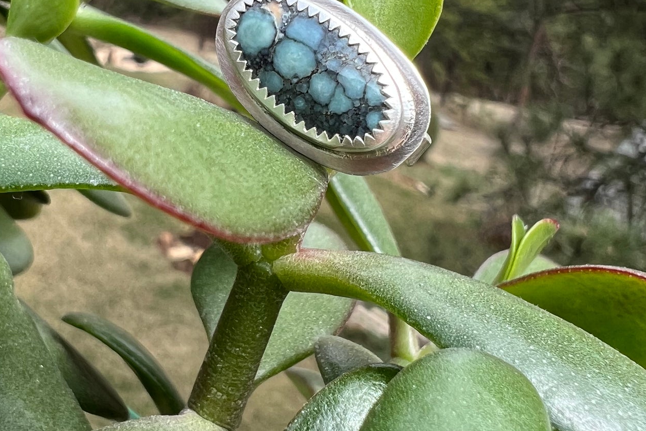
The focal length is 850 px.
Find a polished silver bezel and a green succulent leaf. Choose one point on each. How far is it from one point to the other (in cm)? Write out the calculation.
Polished silver bezel: at (383, 63), depth ≈ 9.4 cm
Green succulent leaf: at (178, 139), depth ≈ 8.2 cm
Difference across the image ≈ 2.2 cm
Depth difference = 9.4 - 8.2 = 1.2 cm
Distance = √(difference across the image² + depth difference²) = √(2.2² + 1.2²) = 2.5 cm
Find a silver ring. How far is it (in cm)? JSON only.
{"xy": [323, 79], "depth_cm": 9.4}
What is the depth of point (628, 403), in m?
0.08
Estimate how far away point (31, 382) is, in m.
0.11
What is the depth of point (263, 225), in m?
0.08
